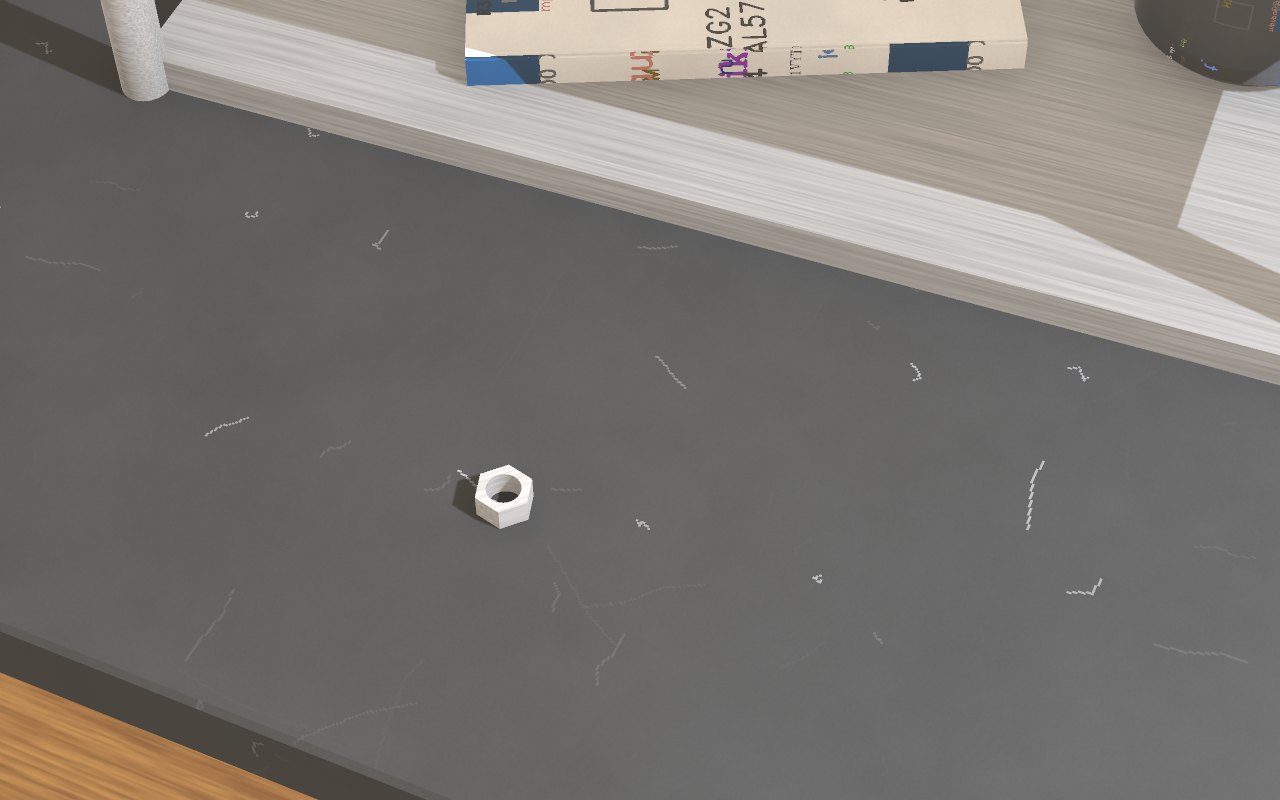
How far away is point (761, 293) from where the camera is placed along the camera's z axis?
799mm

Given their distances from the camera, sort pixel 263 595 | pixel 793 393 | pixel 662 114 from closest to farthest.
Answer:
pixel 263 595 → pixel 793 393 → pixel 662 114

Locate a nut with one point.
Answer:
[501, 484]

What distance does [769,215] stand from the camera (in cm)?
80.2

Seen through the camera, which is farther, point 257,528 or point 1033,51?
point 1033,51

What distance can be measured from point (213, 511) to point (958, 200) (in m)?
0.26

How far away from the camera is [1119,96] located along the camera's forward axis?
0.84m

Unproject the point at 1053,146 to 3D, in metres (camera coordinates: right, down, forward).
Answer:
(0.139, -0.085, 0.821)

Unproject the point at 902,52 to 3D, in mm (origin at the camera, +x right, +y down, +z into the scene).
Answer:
(90, -120, 839)

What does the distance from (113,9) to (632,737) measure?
32.1 centimetres

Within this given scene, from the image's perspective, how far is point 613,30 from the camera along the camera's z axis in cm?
84.3

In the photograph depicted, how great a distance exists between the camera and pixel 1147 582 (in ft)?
2.37

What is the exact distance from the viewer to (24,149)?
2.780 feet

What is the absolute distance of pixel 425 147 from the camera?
2.747 ft

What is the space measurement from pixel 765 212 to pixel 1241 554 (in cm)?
19.1

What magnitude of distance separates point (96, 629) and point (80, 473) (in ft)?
0.20

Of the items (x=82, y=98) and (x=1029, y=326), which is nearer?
(x=1029, y=326)

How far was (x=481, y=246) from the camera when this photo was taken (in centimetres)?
81.4
